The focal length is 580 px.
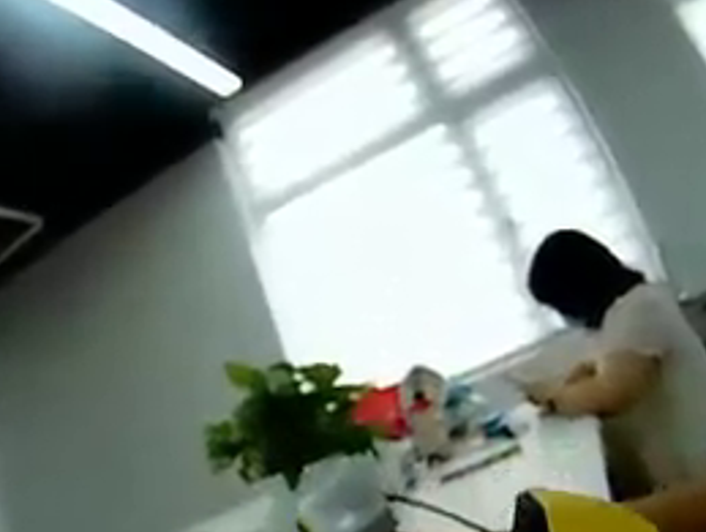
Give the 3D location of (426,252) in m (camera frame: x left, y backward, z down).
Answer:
(-0.332, -2.581, -0.058)

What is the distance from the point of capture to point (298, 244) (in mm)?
2810

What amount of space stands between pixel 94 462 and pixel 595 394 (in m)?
2.895

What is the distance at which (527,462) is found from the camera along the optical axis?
95.7 cm

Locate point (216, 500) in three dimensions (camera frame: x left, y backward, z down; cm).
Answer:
(65.2, -273.2, 120.9)

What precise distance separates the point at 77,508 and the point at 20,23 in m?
2.796

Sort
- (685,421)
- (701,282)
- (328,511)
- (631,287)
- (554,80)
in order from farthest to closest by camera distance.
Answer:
(554,80) > (701,282) > (631,287) > (685,421) > (328,511)

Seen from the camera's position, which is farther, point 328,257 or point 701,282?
point 328,257

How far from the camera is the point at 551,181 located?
240.9cm

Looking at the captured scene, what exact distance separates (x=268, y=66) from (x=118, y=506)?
2624mm

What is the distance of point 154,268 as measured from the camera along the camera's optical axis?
9.993ft

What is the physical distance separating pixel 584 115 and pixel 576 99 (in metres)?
0.081

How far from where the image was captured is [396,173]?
105.12 inches

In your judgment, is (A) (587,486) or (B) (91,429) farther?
(B) (91,429)

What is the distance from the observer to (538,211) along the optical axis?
7.954ft

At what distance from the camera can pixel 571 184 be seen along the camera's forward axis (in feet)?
7.801

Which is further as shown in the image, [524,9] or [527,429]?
[524,9]

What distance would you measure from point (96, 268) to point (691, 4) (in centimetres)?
352.3

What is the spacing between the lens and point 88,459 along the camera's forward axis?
303.8 centimetres

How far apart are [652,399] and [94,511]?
10.114 feet

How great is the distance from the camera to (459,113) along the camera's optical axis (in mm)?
2591

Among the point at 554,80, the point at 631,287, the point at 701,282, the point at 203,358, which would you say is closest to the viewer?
the point at 631,287

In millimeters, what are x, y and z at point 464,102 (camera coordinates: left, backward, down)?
(-540, -2588, -743)
